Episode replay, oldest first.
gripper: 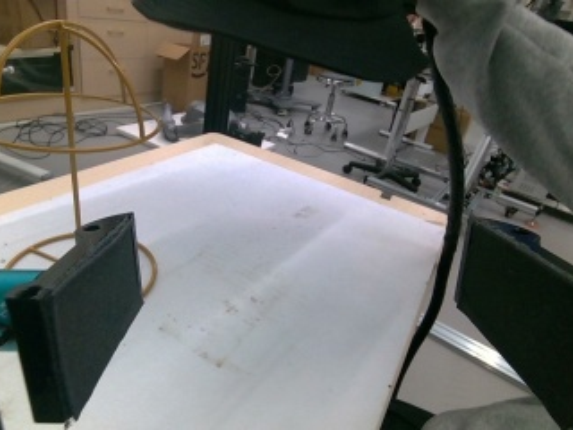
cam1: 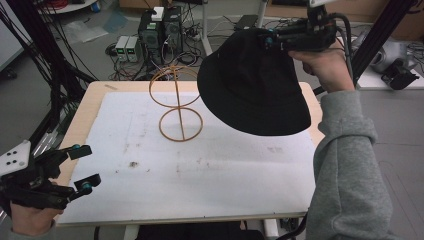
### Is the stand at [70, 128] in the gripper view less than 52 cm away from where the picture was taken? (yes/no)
Yes.

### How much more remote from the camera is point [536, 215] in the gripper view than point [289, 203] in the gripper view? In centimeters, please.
That's about 207.6 cm.

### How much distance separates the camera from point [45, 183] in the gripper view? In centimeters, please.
Depth: 58.1 cm.

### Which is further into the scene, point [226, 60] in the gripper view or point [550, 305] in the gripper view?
It's point [226, 60] in the gripper view.

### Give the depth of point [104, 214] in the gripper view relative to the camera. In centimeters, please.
Its depth is about 53.4 cm.

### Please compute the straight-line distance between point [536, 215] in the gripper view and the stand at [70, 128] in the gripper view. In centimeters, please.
My estimate is 306.6 cm.

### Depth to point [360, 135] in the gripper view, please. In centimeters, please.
Depth: 367.2 cm.

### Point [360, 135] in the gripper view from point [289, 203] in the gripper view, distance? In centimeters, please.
They're about 315.6 cm apart.

